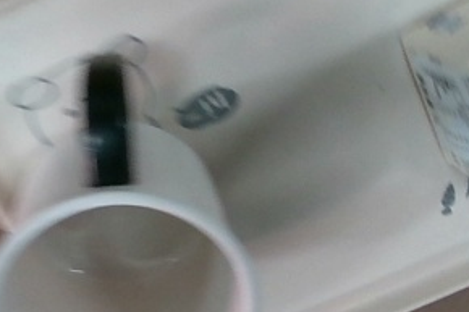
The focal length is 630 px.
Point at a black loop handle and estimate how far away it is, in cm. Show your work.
Position in the image: (107, 97)
Edges: (88, 121), (127, 119)
Size in pixels = √((127 − 88)² + (121 − 119)²) = 39 px
Actual size ≈ 1.3 cm
Depth = focal length × actual size ÷ size in pixels = 630 × 1.3 ÷ 39 = 21.0 cm
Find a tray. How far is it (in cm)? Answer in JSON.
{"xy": [254, 5], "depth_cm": 26.2}
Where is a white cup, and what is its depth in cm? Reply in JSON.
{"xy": [114, 304], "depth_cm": 28.3}
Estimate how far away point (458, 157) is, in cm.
28.1
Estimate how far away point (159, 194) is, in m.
0.201
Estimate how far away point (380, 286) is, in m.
0.324
